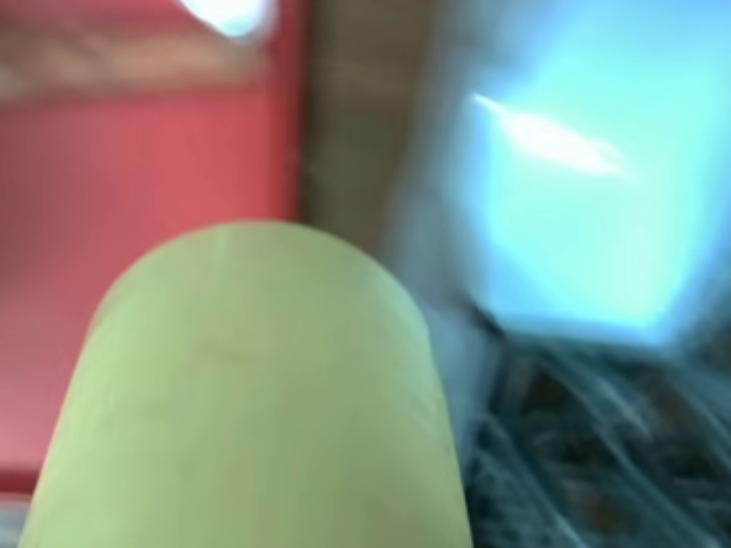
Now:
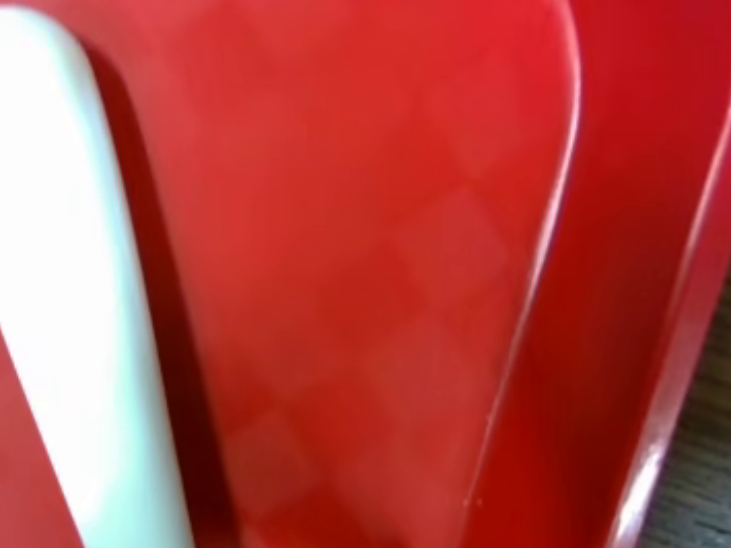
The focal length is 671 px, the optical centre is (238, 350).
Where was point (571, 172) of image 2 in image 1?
out of view
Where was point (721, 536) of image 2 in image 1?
out of view
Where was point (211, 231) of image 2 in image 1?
out of view
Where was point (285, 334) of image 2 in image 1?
out of view
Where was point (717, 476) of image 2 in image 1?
out of view
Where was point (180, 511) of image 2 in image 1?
out of view
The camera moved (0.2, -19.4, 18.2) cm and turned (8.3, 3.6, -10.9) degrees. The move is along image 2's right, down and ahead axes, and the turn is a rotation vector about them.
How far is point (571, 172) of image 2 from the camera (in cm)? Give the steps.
Match in image 1: out of view, so can't triangulate
Depth by eye ≈ 8.9 cm
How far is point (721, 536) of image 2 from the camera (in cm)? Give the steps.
Match in image 1: out of view, so can't triangulate
Depth by eye ≈ 9.6 cm
